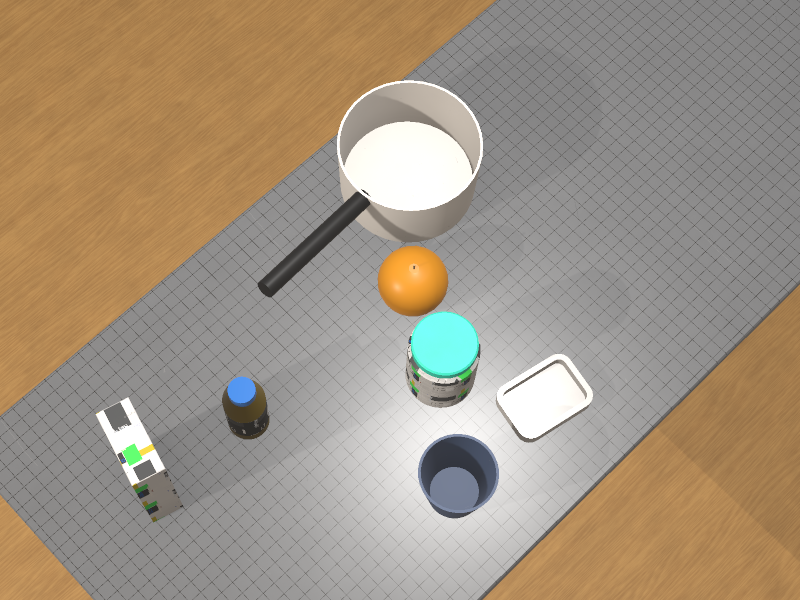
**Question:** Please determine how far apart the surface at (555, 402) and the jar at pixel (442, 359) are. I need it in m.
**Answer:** 0.18 m

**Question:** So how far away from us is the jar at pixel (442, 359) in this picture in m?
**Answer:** 1.59 m

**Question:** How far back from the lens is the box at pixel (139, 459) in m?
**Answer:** 1.49 m

